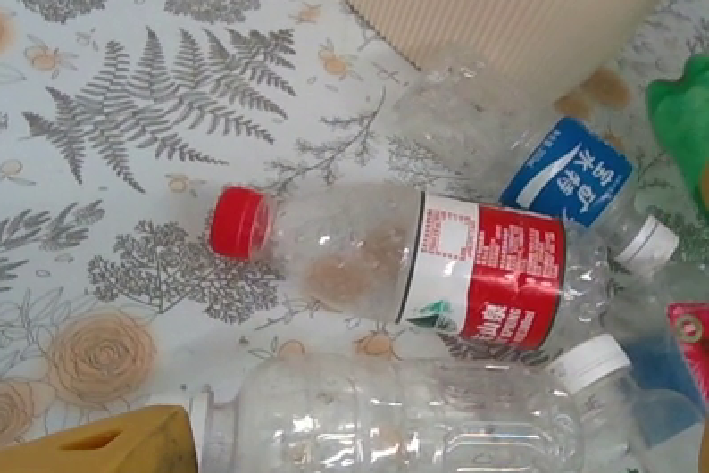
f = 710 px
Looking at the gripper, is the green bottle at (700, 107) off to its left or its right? Right, judging by the image.
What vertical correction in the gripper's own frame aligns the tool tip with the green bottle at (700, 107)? Shift 6.1 centimetres down.
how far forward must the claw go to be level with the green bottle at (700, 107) Around 29.9 centimetres forward.
